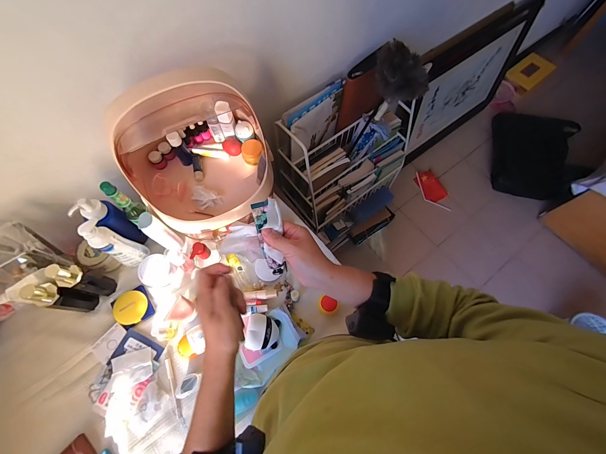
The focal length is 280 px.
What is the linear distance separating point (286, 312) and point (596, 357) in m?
0.53

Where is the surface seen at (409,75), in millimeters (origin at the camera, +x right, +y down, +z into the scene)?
(288, -409, 760)

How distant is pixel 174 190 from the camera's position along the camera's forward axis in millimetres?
659

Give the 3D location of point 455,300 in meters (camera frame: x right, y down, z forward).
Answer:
(0.221, 0.107, 0.409)

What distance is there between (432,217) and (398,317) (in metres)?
1.35

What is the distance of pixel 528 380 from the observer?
0.22 m

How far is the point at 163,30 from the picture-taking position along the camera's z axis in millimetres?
518

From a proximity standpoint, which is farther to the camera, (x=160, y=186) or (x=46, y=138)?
(x=160, y=186)

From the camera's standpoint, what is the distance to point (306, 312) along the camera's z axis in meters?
0.70

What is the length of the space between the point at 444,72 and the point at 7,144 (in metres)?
1.51

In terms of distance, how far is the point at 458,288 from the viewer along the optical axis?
0.42m

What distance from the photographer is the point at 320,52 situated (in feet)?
2.75

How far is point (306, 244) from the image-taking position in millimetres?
407

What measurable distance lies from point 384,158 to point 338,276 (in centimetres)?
87.5

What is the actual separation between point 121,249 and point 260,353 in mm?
395

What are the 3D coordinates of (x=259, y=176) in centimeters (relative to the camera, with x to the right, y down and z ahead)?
(-9.9, -11.5, 64.5)

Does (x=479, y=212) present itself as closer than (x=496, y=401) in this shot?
No

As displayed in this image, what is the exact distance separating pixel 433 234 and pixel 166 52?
1.47 meters

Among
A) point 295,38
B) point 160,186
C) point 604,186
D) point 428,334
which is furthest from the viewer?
point 604,186

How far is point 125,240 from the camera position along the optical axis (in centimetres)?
64.2

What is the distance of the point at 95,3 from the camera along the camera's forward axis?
442 mm

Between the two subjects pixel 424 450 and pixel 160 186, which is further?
pixel 160 186

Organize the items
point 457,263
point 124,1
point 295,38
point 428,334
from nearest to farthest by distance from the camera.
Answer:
point 428,334 → point 124,1 → point 295,38 → point 457,263
